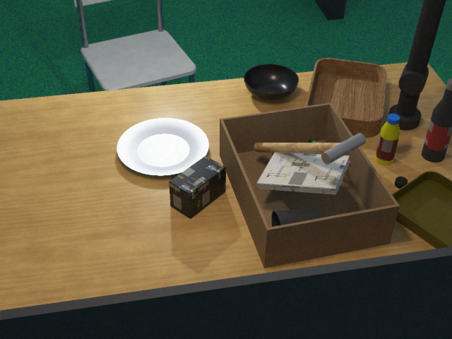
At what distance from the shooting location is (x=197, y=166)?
153.4 centimetres

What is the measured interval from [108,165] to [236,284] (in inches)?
25.83

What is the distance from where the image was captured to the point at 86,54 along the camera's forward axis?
9.790 ft

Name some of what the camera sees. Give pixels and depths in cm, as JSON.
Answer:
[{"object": "plate", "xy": [162, 146], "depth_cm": 171.4}, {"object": "hammer", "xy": [315, 147], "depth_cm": 142.8}]

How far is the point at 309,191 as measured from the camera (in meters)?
1.425

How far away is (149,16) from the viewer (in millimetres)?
4241

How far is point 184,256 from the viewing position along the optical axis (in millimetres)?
1427

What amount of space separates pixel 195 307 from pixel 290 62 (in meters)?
2.857

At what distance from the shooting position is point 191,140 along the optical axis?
5.672 ft

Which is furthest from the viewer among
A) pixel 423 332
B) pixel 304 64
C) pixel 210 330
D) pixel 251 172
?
pixel 304 64

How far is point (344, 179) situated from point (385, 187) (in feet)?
0.667

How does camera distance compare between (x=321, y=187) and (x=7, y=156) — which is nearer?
(x=321, y=187)

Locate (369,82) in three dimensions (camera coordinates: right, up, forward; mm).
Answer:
(438, 265, 1963)

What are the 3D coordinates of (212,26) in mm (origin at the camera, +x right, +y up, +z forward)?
(-89, 926, 4149)

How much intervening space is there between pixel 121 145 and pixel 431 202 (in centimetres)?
80.3

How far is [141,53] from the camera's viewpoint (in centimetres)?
299.5

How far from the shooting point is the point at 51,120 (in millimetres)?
1803

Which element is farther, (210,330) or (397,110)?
(397,110)
